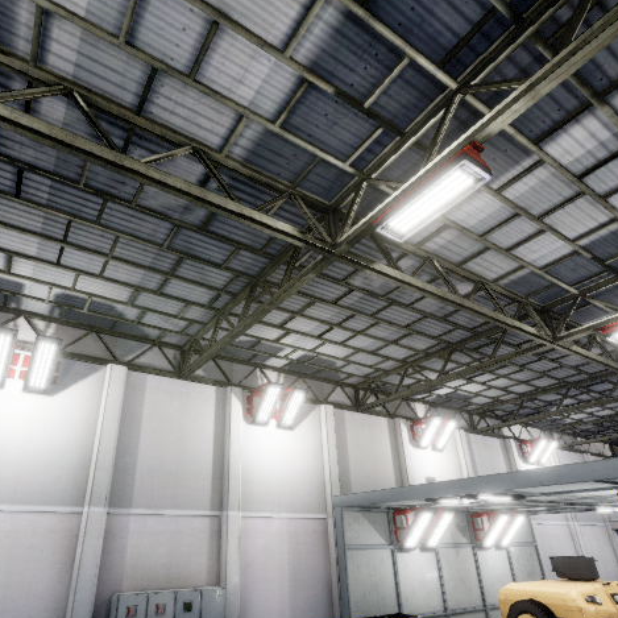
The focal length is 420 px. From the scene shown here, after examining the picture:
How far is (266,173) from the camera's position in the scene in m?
7.63

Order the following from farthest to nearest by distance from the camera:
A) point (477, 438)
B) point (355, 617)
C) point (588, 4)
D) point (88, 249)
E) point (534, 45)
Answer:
point (477, 438) > point (355, 617) > point (88, 249) > point (534, 45) > point (588, 4)

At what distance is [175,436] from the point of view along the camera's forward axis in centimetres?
1209

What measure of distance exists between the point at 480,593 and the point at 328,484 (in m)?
6.14

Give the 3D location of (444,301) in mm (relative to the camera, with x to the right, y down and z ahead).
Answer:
(2895, -122, 9638)

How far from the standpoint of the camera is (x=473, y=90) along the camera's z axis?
6.27 meters

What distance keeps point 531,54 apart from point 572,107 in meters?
1.31

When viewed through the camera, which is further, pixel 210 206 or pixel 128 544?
pixel 128 544

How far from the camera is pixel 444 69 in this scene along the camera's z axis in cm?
635

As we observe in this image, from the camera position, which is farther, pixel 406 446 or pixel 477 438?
pixel 477 438

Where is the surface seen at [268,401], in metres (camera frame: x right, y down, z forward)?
(-1.43, 3.13, 13.82)

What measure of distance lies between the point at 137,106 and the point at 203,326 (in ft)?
23.4

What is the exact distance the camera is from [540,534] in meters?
21.1

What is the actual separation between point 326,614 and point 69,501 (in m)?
8.54

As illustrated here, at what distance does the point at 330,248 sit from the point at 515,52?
3.69 metres

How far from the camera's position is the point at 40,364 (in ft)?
33.0

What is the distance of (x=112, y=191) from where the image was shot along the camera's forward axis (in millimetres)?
7666

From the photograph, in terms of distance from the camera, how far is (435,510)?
1286 cm

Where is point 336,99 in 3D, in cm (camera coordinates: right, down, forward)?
(36, -307, 657)

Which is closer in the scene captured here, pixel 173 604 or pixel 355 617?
pixel 173 604

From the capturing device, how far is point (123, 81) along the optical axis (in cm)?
597

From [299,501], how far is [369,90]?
12092 millimetres

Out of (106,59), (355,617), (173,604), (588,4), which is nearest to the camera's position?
(588,4)
